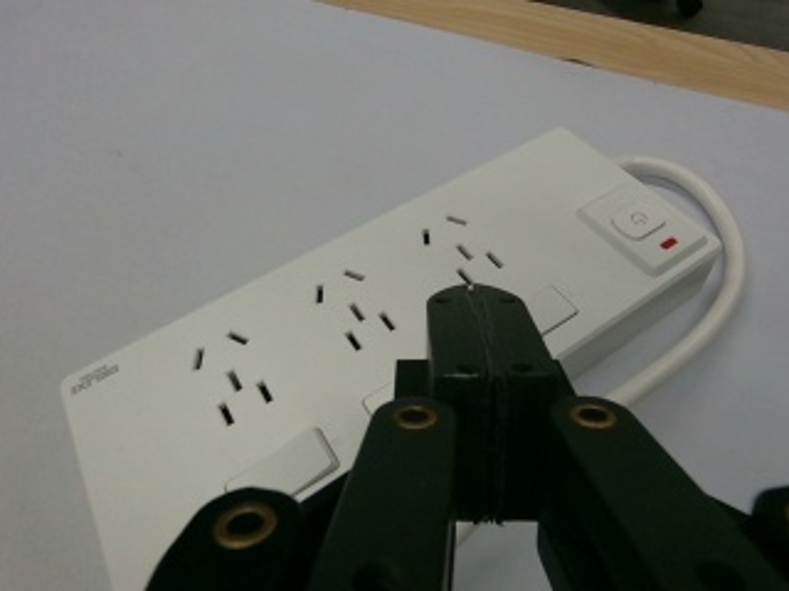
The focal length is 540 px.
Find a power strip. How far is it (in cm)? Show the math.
Position in the image: (228, 405)
Edge pixels: (86, 488), (665, 202)
Size in the image = √((665 - 86)² + (488 - 202)²) = 646 px
Real size ≈ 21.1 cm
Distance = focal length · real size / size in the image = 540 · 21.1 / 646 = 17.6 cm
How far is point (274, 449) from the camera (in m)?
0.153
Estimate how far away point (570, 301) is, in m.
0.177
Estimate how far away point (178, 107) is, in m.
0.303
